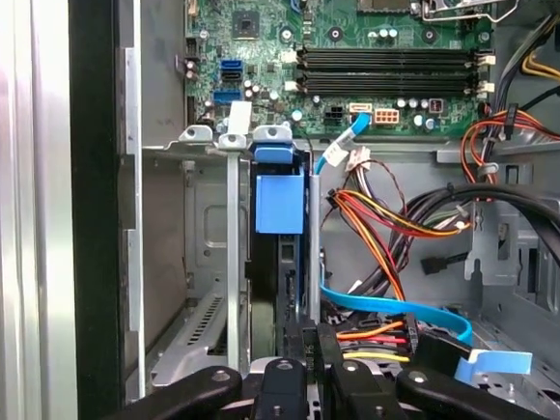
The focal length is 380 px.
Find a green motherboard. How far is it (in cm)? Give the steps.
Location: (346, 9)
Endpoints: (186, 46), (489, 46)
Apparent span = 489 - 186 = 303 px
True span ≈ 24.1 cm
Distance from the camera = focal length · true span / apparent span = 380 · 24.1 / 303 = 30.2 cm
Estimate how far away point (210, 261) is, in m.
0.329
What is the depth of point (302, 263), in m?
0.182
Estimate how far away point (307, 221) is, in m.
0.183
